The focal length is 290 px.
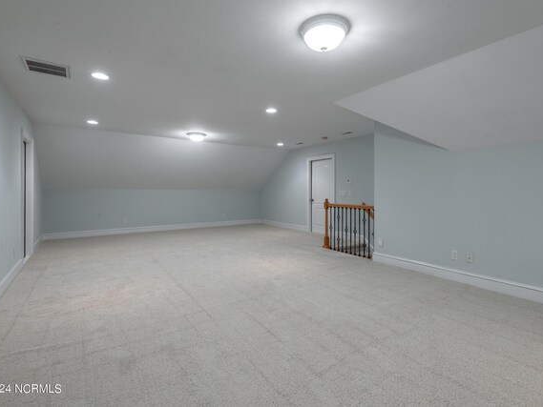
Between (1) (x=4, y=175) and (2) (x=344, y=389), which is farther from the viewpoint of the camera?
(1) (x=4, y=175)

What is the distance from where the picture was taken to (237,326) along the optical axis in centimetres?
257

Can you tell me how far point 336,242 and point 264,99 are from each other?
3667 mm

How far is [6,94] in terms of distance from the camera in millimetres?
3641

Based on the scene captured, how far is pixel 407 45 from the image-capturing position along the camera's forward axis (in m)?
2.36

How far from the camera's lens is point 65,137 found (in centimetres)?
611

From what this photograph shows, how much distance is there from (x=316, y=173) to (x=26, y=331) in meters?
6.53

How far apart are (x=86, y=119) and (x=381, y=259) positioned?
555 centimetres

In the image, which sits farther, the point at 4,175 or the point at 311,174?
the point at 311,174

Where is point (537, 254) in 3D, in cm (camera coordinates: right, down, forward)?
(287, 54, 304)

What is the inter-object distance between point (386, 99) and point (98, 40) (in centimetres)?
292

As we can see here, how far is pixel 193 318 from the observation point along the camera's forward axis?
273 centimetres

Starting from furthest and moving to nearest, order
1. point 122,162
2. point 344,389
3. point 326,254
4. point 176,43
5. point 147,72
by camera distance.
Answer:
point 122,162 → point 326,254 → point 147,72 → point 176,43 → point 344,389

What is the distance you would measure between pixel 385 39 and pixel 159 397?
115 inches

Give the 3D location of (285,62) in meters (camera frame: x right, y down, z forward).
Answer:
(0.14, -1.34, 2.77)

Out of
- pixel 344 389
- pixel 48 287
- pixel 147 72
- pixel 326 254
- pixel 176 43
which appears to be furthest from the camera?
pixel 326 254

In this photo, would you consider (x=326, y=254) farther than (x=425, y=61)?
Yes

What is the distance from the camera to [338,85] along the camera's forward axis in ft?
10.8

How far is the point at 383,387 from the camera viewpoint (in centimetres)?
175

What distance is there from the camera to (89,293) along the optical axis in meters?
3.45

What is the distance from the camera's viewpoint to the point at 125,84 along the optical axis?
136 inches

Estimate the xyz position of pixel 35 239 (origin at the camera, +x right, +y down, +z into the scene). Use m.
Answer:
(-4.65, 0.72, 5.94)

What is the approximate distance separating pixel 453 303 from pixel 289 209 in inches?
237
